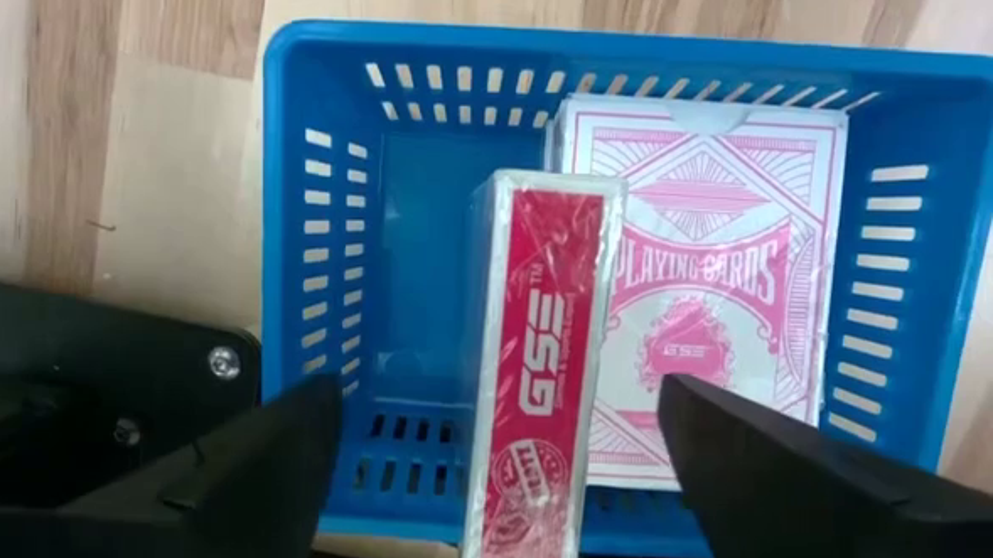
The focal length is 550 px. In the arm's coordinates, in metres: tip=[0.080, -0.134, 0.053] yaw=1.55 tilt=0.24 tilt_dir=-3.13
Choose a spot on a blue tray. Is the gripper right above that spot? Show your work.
Blue tray: at (327, 250)
Spot straight below the gripper: (507, 400)
Offset right in the picture ~ -0.044 m
Offset up in the picture ~ 0.030 m
Picture right, in the arm's axes = (cos(yaw), sin(yaw)) = (cos(1.55), sin(1.55)) = (0.021, 1.000)
Picture up, in the arm's axes = (-sin(yaw), cos(yaw)) = (-1.000, 0.021)
Move = offset right * picture right + offset up * picture up = -0.044 * (0.021, 1.000) + 0.030 * (-1.000, 0.021) = (-0.031, -0.043) m
Target = tip + move = (0.080, -0.134) + (-0.031, -0.043) = (0.049, -0.177) m
Distance to move = sqrt((-0.031)**2 + (-0.043)**2) = 0.053 m
Lined up (within 0.02 m)? 0.053 >= 0.02, so no
